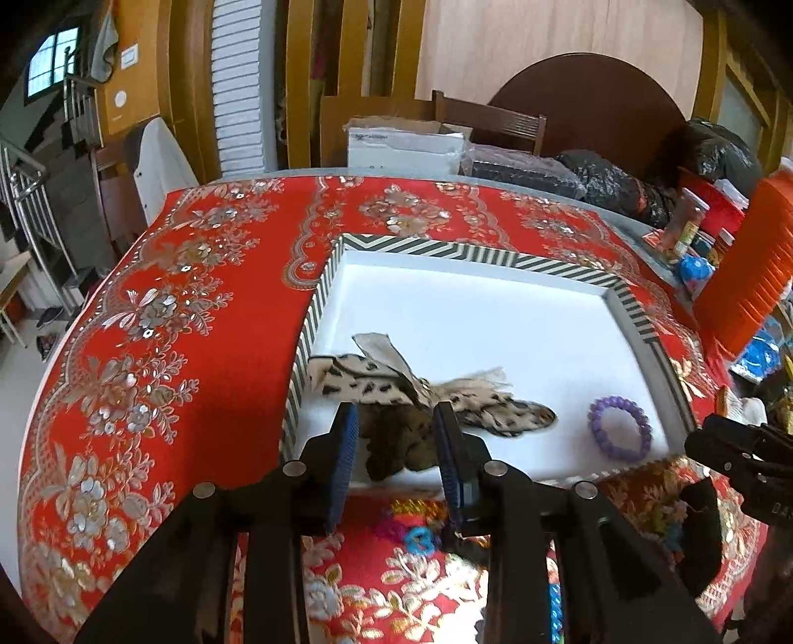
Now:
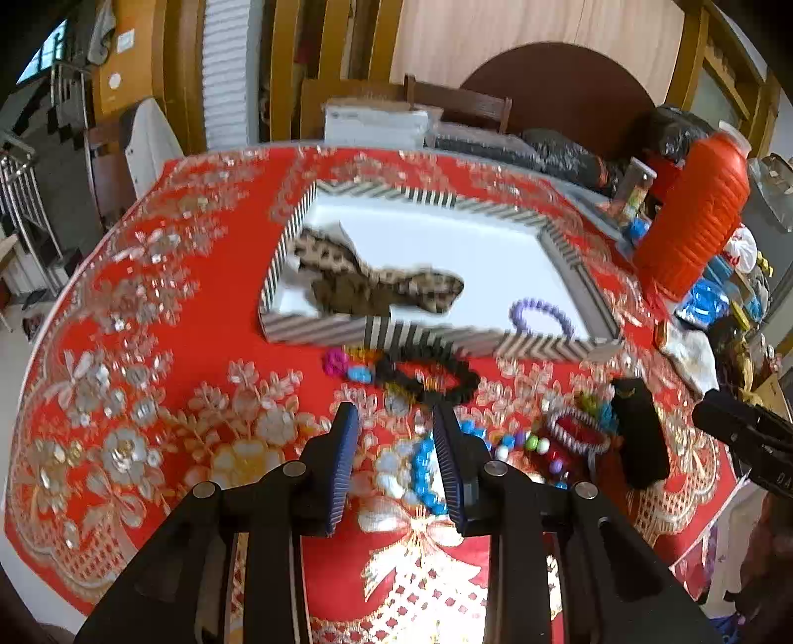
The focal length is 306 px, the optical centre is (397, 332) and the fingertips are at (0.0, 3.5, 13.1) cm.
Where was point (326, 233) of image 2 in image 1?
[369, 357]
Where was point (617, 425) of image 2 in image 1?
[682, 537]
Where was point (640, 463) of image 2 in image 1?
[696, 569]
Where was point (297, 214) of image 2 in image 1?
[324, 283]
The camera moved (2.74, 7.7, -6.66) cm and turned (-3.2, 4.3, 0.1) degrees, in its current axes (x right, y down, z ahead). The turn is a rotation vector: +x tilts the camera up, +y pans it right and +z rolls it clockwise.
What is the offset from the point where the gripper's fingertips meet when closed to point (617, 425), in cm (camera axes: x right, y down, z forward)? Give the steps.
Match in image 1: (682, 537)
Lens distortion: too large to triangulate
Depth ≈ 20.6 cm
Right of the camera ≈ 19.3 cm
Down from the camera ≈ 8.1 cm
Offset = (right, down, depth) − fingertips = (19.3, 8.1, 20.6) − (0.0, 3.5, 13.1) = (19.3, 4.6, 7.5) cm
Between the fingers? no
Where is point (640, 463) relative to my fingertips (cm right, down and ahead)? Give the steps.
Match in image 1: (696, 569)
Lens distortion: too large to triangulate
Depth ≈ 18.1 cm
Right of the camera ≈ 20.9 cm
Down from the camera ≈ 11.2 cm
Offset = (right, down, depth) − fingertips = (20.9, 11.2, 18.1) − (0.0, 3.5, 13.1) = (20.9, 7.7, 5.0) cm
Between the fingers? no
